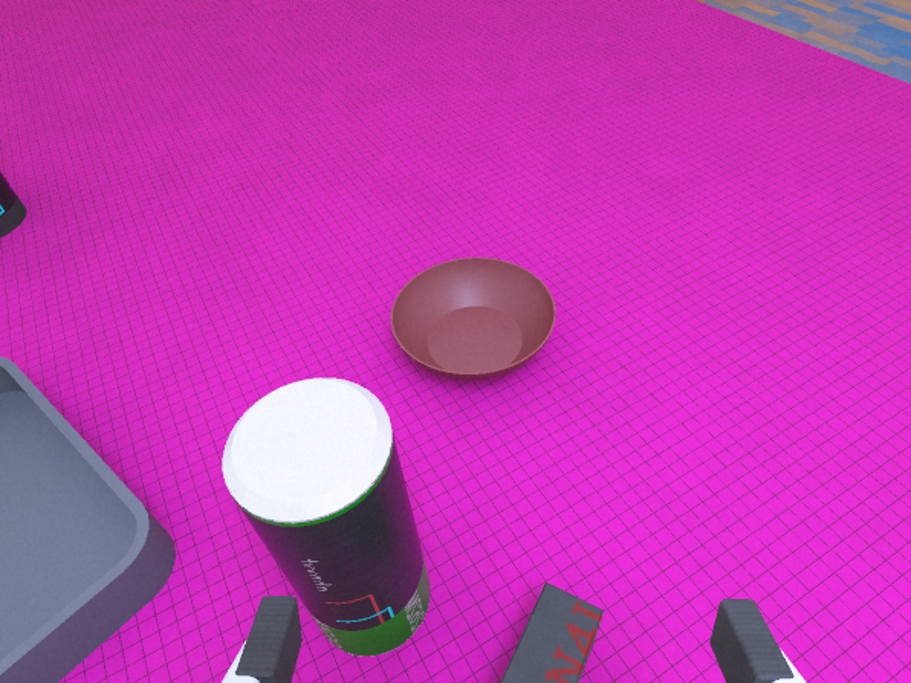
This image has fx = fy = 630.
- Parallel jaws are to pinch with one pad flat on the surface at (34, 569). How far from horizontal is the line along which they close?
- Roughly 90°
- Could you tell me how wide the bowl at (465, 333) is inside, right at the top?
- Roughly 4 inches
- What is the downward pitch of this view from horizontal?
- Roughly 47°
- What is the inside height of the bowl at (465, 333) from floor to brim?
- Roughly 1 inch
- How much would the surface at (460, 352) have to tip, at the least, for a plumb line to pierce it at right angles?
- Roughly 0°
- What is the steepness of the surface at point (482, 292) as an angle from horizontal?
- Roughly 46°
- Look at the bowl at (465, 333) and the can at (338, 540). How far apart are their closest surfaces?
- Roughly 4 inches
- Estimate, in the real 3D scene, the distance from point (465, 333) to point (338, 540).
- Roughly 9 inches
